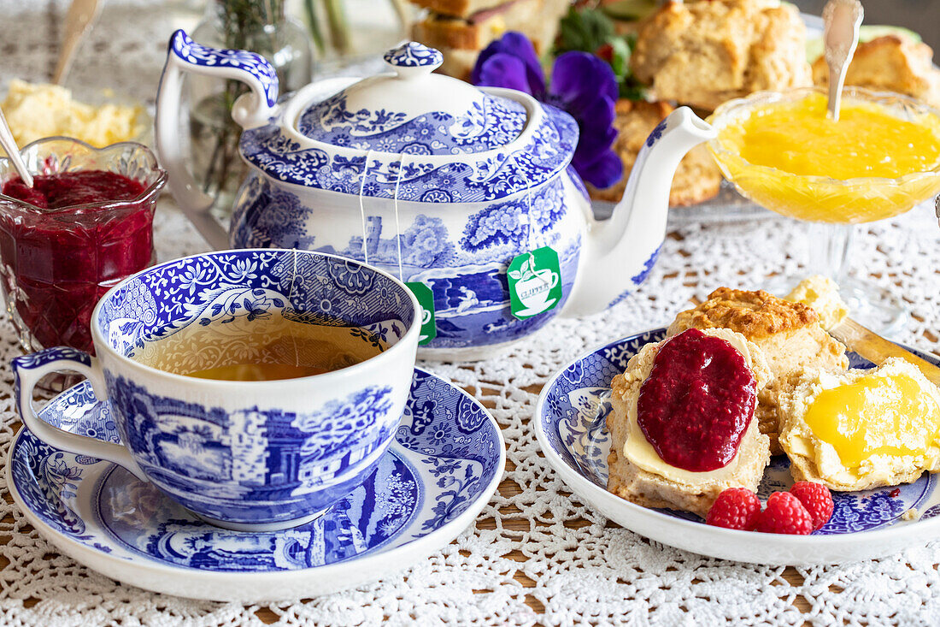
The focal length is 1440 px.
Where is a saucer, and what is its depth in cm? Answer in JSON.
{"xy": [278, 560], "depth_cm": 46.9}
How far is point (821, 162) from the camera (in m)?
0.654
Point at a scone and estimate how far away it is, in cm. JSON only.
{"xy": [663, 476], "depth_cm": 49.2}
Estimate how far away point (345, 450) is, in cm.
46.6
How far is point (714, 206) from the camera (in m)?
0.750
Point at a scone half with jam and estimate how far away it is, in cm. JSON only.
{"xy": [687, 421], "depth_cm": 49.7}
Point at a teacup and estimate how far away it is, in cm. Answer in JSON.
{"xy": [242, 419], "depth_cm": 44.4}
